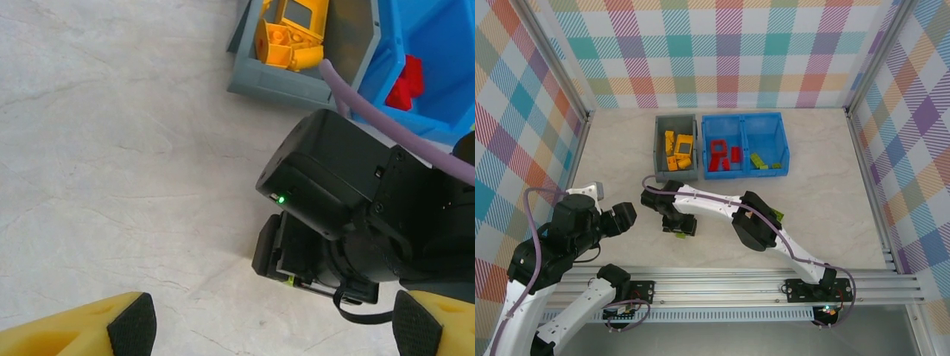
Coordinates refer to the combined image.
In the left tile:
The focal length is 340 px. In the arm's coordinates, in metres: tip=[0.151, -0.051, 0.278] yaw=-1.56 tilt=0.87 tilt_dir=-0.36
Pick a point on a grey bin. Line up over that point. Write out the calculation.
Grey bin: at (345, 50)
Going straight down, the gripper lands at: (162, 304)
Error right in the image ≈ 0.188 m
Error up in the image ≈ 0.305 m
Image right, in the arm's axes = (cos(yaw), sin(yaw)) = (cos(-1.56), sin(-1.56)) = (0.011, -1.000)
Image up, in the arm's axes = (-sin(yaw), cos(yaw)) = (1.000, 0.011)
Move = error right × image right + error up × image up = 0.188 × (0.011, -1.000) + 0.305 × (1.000, 0.011) = (0.307, -0.185) m
New position = tip + move = (0.151, -0.051) + (0.307, -0.185) = (0.458, -0.236) m
Distance to move = √(0.307² + (-0.185)²) = 0.358 m
Lined up before the move (within 0.02 m)? 0.358 ≥ 0.02, so no
